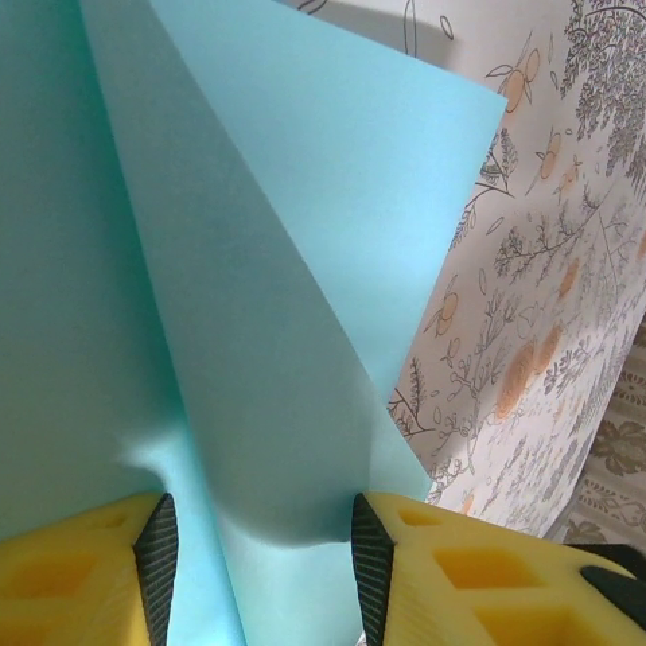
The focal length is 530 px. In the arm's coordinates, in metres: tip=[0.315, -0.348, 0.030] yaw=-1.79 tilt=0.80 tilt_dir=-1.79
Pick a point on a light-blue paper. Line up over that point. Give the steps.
Light-blue paper: pixel (217, 189)
Where the gripper would land: (239, 497)
Offset right in the picture ≈ 0.000 m
Offset up in the picture ≈ 0.057 m
Picture right, in the arm's axes = (cos(yaw), sin(yaw)) = (cos(-1.79), sin(-1.79)) = (-0.217, -0.976)
Picture up, in the arm's axes = (-sin(yaw), cos(yaw)) = (0.976, -0.217)
Move = offset right × picture right + offset up × picture up = 0.000 × (-0.217, -0.976) + 0.057 × (0.976, -0.217) = (0.056, -0.012) m
Target = tip + move = (0.315, -0.348) + (0.056, -0.012) = (0.371, -0.360) m
Distance to move = √(0.056² + (-0.012)²) = 0.057 m
Lined up before moving (within 0.02 m)? 0.057 ≥ 0.02, so no
